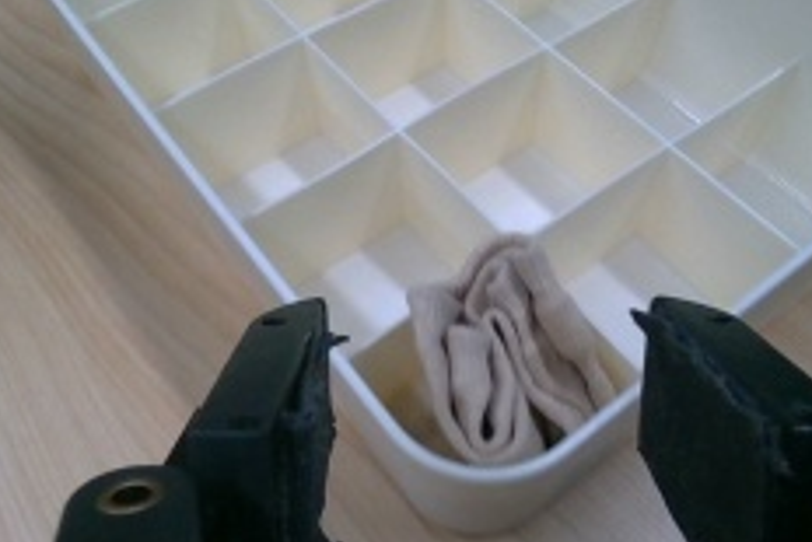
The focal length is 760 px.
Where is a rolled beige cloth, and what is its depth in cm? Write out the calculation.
Pixel: (505, 347)
Edges: (432, 396), (580, 309)
Size in pixels = sqrt((580 - 432)**2 + (396 - 309)**2) = 172 px
Real size ~ 4.6 cm
Depth = focal length * real size / size in pixels = 760 * 4.6 / 172 = 20.3 cm
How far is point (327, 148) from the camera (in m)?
0.30
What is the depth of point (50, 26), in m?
0.35
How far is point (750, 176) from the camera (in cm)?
28.9
